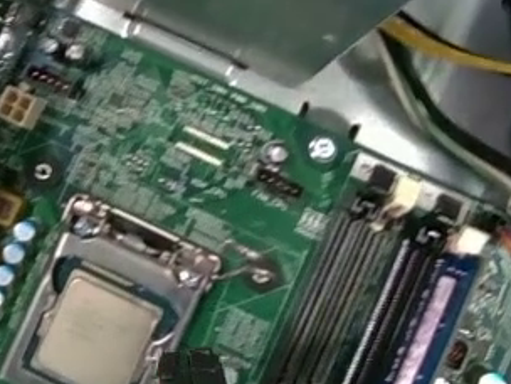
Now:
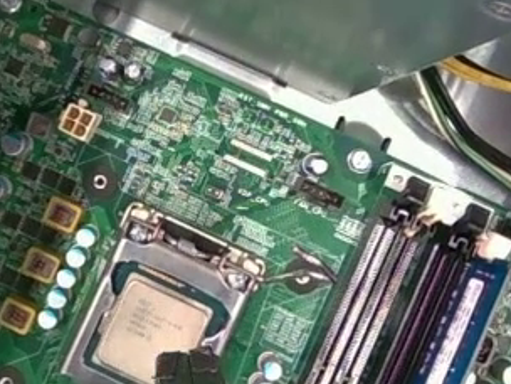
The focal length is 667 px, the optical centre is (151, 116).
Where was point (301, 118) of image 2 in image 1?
[260, 103]
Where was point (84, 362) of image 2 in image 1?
[24, 367]
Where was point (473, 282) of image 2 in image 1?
[443, 280]
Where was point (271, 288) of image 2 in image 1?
[227, 287]
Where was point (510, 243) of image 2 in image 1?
[483, 237]
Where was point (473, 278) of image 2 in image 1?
[443, 276]
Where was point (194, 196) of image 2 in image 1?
[144, 187]
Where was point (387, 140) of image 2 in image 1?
[355, 127]
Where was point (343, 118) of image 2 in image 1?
[308, 104]
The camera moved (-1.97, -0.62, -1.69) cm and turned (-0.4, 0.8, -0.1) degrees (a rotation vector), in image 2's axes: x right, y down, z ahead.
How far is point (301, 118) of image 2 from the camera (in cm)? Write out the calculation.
Same point in image 1: (260, 103)
Lens distortion: small
Corrected for the turn = (260, 103) rotated by (0.4, -0.8, 0.1) degrees = (251, 99)
Shift in x = 251 − 301 = -50 px
Pixels from centre = 251 − 151 = 100 px
Depth = (focal length × move right − pixels from centre × move ahead) / shift = (667 × (-1.97) − 100 × (-1.69)) / (-50) = (-1313.99 − (-169)) / (-50) = -1144.99 / (-50) = 22.9 cm
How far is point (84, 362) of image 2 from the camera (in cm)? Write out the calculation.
Same point in image 1: (24, 367)
Lens distortion: small
Corrected for the turn = (24, 367) rotated by (0.4, -0.8, 0.1) degrees = (14, 362)
Shift in x = 14 − 84 = -70 px
Pixels from centre = 14 − 151 = -137 px
Depth = (focal length × move right − pixels from centre × move ahead) / shift = (667 × (-1.97) − (-137) × (-1.69)) / (-70) = (-1313.99 − 231.53) / (-70) = -1545.52 / (-70) = 22.1 cm
